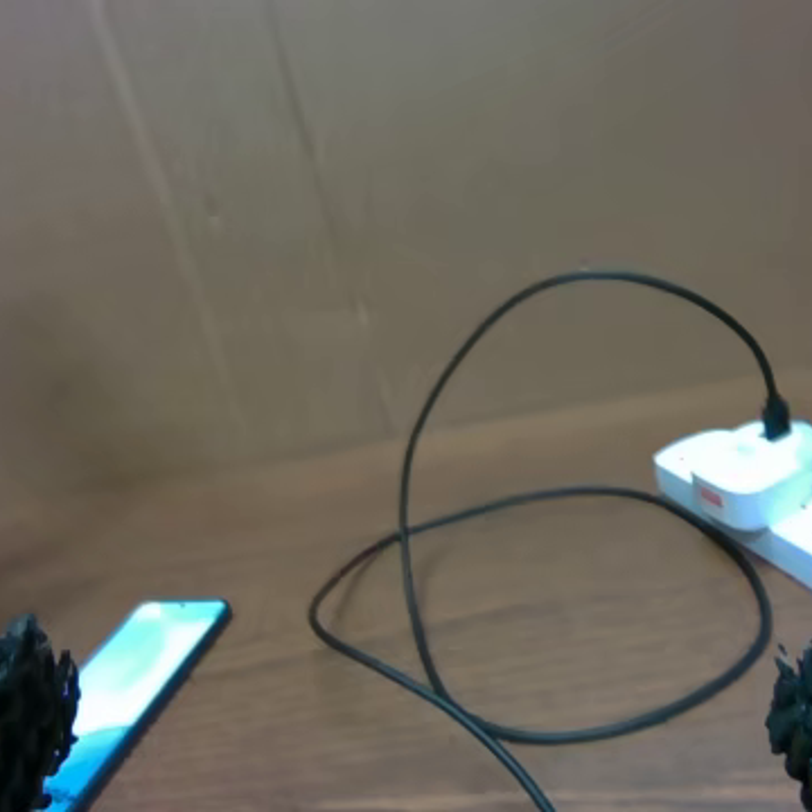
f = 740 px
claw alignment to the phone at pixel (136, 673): left 18.0 cm, then down 24.9 cm
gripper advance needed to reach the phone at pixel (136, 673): 24.8 cm
